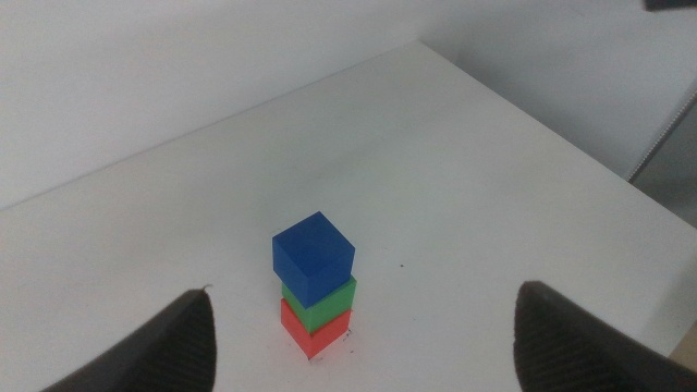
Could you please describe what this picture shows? A blue cube sits on a green cube on top of a red one on a pale surface, with dark gripper fingers at the bottom edge.
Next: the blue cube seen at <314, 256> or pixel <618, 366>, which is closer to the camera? Pixel <618, 366>
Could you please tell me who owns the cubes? Can't tell from the photo.
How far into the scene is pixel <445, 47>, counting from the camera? 103.0 cm
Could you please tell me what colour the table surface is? White or light grey.
